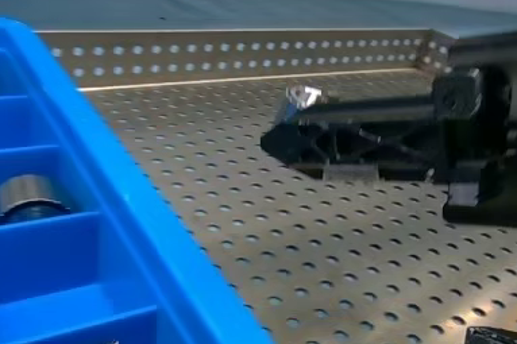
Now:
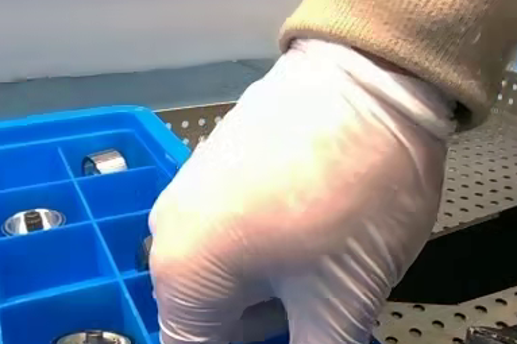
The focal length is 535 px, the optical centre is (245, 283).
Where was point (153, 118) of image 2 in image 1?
[31, 38]
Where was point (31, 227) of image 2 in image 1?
out of view
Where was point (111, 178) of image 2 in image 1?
out of view
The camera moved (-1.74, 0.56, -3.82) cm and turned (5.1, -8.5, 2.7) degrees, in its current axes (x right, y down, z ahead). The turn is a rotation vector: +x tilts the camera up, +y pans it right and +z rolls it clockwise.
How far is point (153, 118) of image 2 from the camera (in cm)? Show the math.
Match in image 1: (31, 38)
Lens distortion: too large to triangulate
Depth by eye ≈ 35.7 cm
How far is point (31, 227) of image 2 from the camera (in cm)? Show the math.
Match in image 1: out of view, so can't triangulate
Depth by eye ≈ 27.3 cm
